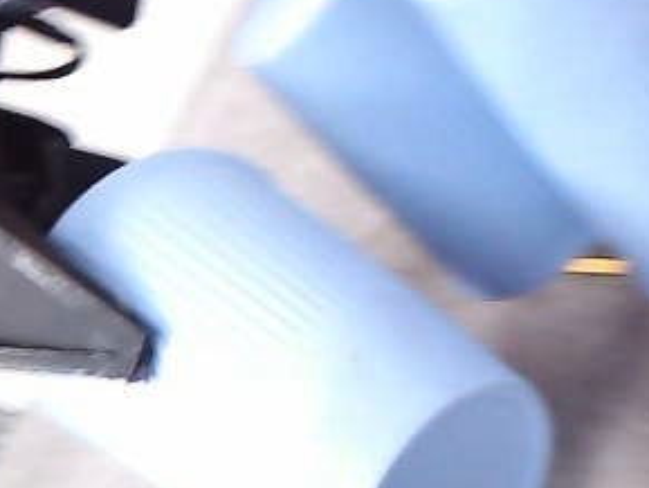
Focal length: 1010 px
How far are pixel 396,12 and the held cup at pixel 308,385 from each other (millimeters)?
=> Approximately 113 mm
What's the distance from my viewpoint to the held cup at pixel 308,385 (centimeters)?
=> Approximately 21 cm
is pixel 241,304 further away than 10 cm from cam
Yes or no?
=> Yes
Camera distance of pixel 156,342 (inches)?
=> Approximately 9 in
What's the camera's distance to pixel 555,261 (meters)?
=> Approximately 0.31 m
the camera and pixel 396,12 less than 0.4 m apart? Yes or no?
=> Yes
